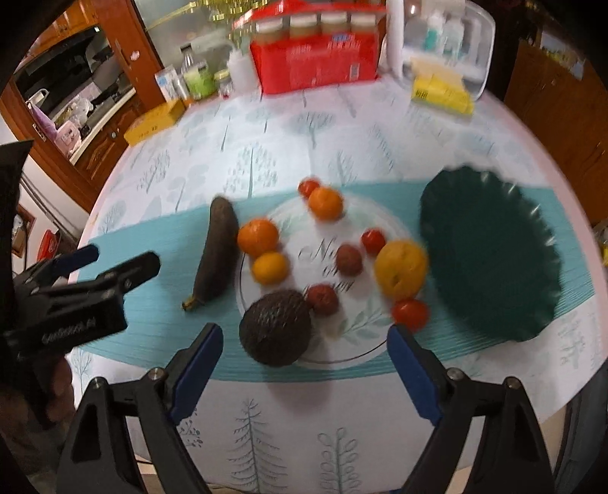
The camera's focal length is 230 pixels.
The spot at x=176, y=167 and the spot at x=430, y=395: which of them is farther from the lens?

the spot at x=176, y=167

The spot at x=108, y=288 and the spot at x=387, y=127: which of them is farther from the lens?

the spot at x=387, y=127

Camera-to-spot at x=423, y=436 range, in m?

0.156 m

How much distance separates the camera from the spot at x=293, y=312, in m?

0.182 m

